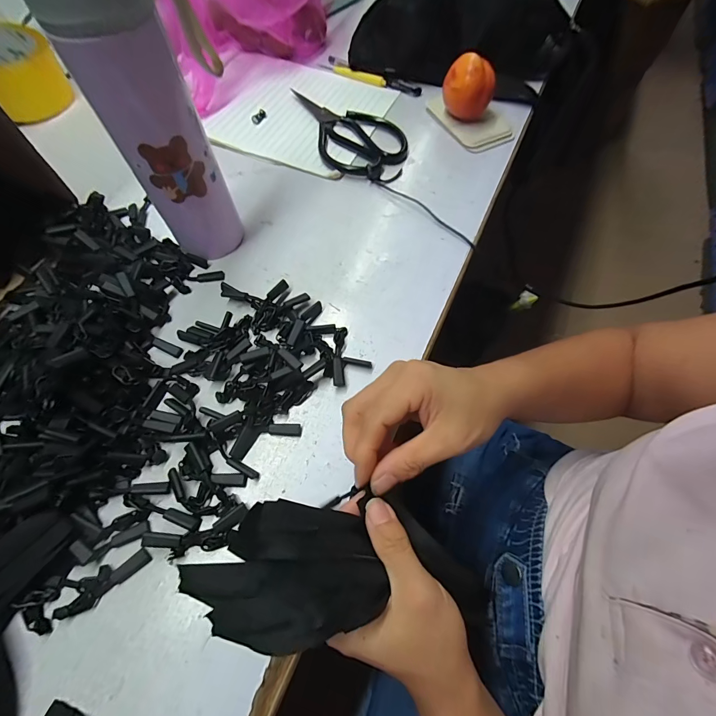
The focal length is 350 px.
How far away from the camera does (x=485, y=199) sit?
1.238 ft

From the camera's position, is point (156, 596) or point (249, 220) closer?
point (156, 596)

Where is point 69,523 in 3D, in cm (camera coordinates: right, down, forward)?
(-18.8, 10.8, 22.8)

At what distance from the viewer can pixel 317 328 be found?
12.00 inches

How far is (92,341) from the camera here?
0.902ft

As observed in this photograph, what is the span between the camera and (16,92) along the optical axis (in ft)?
1.415

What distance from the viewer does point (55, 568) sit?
230 millimetres

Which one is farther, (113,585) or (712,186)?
(712,186)

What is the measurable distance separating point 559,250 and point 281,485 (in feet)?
7.591

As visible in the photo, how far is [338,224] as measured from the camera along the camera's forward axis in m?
0.371

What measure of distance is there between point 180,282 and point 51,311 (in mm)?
104

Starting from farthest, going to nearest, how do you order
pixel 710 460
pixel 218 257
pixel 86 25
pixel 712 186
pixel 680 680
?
pixel 712 186, pixel 218 257, pixel 86 25, pixel 710 460, pixel 680 680

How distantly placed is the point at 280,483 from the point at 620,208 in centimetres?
206.1

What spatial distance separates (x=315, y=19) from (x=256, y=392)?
20.86 inches

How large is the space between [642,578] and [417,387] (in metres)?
0.149

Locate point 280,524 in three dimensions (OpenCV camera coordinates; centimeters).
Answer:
(-3.8, 8.2, 17.2)

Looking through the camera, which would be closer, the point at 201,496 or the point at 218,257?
the point at 201,496

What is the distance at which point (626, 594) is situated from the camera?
0.178 m

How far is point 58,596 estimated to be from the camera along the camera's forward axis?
223 mm

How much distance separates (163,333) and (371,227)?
223mm

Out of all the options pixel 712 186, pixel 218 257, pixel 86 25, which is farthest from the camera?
pixel 712 186

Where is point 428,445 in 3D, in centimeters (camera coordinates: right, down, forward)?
(4.2, 5.2, 20.8)

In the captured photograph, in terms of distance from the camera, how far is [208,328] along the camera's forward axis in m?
0.308
